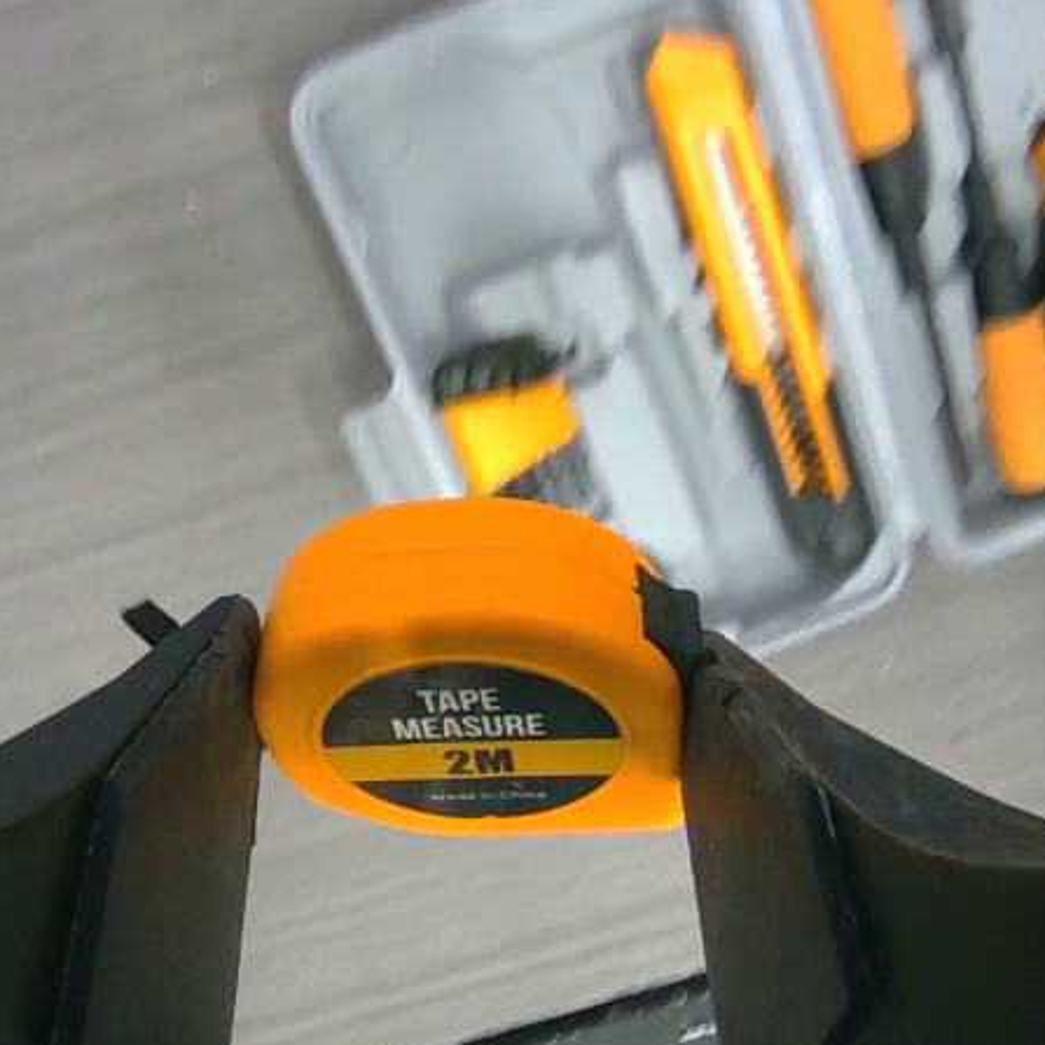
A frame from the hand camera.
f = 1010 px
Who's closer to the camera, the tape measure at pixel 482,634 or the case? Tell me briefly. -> The tape measure is closest.
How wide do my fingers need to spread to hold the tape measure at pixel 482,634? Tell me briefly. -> Roughly 54 mm.
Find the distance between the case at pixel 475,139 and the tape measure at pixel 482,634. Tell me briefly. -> roughly 200 mm
